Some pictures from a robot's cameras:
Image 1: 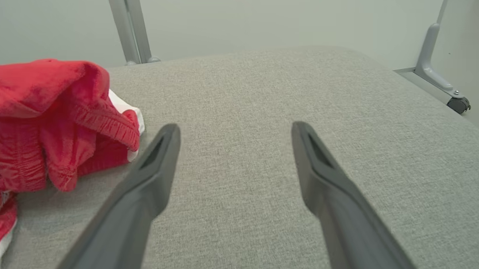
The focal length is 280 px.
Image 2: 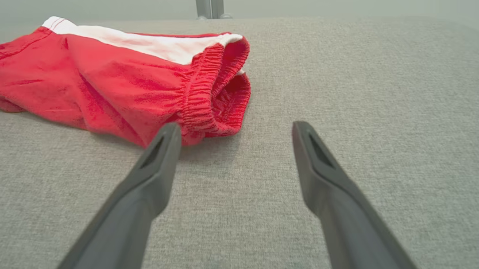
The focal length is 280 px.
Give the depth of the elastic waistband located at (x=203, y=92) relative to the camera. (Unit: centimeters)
17 cm
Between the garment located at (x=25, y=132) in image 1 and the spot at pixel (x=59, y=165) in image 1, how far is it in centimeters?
3 cm
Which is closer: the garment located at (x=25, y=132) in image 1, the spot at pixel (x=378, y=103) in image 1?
the garment located at (x=25, y=132) in image 1
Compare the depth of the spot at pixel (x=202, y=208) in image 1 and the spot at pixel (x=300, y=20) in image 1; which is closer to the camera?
the spot at pixel (x=202, y=208) in image 1
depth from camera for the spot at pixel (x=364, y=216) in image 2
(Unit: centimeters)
7 cm
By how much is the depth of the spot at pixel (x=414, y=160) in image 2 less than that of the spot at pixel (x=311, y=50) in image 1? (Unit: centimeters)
26 cm
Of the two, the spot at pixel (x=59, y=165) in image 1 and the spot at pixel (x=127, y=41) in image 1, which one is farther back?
the spot at pixel (x=127, y=41) in image 1
